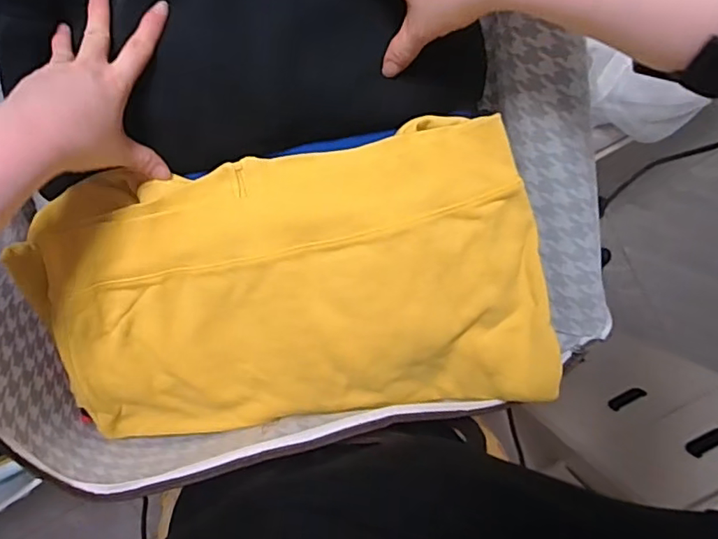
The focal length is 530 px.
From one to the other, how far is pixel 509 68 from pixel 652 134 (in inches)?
28.98

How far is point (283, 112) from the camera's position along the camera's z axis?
426 mm

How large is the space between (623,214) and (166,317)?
1.468 meters

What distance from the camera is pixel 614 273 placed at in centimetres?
170.2

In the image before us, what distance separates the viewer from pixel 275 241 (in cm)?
40.9

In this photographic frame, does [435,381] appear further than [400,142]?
Yes

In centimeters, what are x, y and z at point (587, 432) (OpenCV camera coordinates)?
(48.0, 34.9, 120.5)

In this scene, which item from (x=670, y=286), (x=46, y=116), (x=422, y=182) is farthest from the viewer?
(x=670, y=286)

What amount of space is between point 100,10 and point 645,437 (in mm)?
1224

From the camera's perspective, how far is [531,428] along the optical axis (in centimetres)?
125.1

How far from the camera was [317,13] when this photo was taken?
0.397m

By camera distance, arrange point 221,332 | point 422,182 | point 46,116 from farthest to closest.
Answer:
1. point 221,332
2. point 422,182
3. point 46,116

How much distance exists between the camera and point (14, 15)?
38.2 centimetres

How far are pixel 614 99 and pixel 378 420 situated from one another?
2.473 ft

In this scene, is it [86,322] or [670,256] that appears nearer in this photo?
[86,322]

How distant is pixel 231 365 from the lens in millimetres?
441

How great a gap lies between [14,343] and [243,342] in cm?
20.3

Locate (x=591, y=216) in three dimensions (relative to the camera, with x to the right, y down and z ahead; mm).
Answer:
(174, -41, 423)

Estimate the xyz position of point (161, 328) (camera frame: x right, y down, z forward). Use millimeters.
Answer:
(-168, 50, 432)

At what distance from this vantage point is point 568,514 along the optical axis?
1.311 feet

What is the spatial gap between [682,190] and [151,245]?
175.0cm

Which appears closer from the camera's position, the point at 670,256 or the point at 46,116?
the point at 46,116

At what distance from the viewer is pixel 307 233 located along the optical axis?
408 mm
